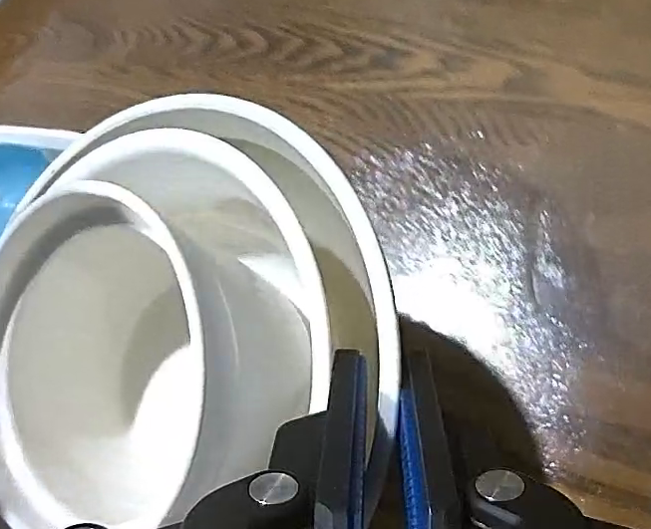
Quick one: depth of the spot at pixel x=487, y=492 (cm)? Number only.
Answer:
8
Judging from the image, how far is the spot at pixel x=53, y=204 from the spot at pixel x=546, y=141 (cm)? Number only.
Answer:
17
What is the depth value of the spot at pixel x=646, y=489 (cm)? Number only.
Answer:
16
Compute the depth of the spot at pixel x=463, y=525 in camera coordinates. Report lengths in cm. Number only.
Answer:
8
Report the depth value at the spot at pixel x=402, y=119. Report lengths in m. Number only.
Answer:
0.24
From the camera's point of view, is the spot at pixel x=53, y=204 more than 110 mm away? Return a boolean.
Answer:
True
